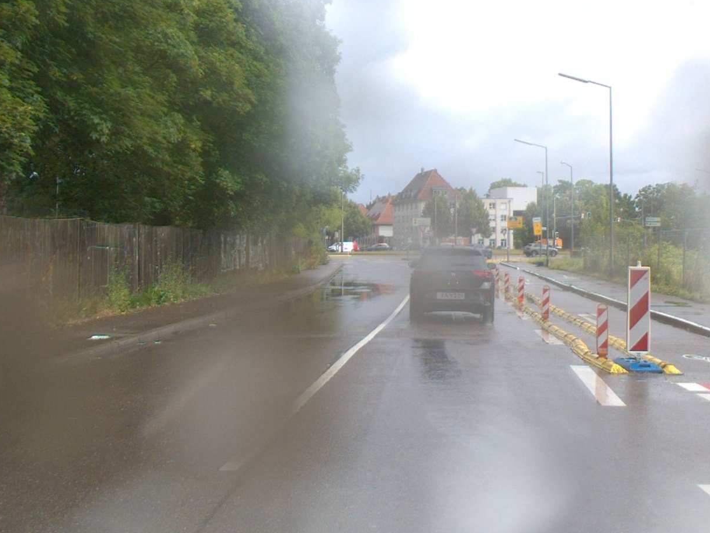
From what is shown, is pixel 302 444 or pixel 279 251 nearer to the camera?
pixel 302 444

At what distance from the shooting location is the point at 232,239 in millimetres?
35244

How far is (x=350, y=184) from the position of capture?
41.4 m

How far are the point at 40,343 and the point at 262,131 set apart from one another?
43.6ft

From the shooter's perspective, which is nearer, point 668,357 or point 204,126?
point 668,357

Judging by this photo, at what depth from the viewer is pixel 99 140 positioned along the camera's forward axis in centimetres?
1540

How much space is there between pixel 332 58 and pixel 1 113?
30917 millimetres

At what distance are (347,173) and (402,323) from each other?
23.0 metres

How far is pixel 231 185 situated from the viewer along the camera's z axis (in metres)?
26.8

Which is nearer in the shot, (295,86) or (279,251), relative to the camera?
(295,86)

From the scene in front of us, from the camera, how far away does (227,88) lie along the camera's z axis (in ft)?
76.1

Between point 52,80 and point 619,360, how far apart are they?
9.52 metres

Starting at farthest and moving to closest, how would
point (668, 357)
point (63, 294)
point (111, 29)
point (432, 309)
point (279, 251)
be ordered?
point (279, 251) > point (63, 294) > point (432, 309) > point (111, 29) > point (668, 357)

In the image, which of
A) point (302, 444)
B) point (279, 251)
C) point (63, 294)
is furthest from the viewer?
point (279, 251)

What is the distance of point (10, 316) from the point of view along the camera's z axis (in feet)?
52.7

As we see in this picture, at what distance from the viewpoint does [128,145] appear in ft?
53.5

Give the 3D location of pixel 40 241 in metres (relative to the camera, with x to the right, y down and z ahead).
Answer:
(-6.06, -0.47, 18.81)

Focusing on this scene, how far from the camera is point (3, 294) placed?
1746 cm

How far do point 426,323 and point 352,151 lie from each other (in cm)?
2465

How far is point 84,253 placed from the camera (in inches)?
830

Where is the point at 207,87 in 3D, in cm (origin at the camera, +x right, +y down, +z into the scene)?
(-345, -401, 2239)

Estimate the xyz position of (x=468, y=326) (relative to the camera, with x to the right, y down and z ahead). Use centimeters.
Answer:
(225, 112, 1858)

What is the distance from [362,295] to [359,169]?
77.6 feet
